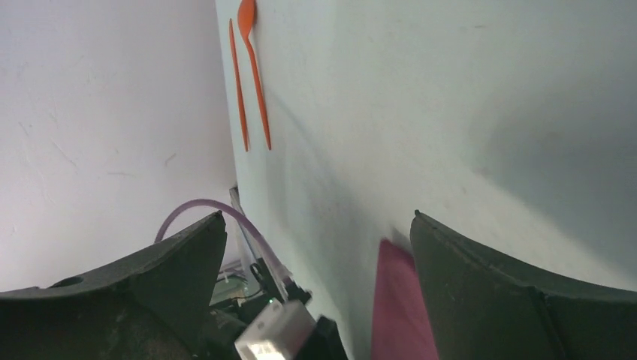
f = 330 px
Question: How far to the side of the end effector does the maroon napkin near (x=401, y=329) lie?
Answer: right by 0.058 m

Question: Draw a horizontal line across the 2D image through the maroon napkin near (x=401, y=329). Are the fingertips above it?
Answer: yes

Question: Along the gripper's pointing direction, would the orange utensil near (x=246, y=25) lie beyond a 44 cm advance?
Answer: no

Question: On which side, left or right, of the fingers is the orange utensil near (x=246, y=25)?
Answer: left

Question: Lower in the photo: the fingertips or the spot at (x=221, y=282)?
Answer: the spot at (x=221, y=282)

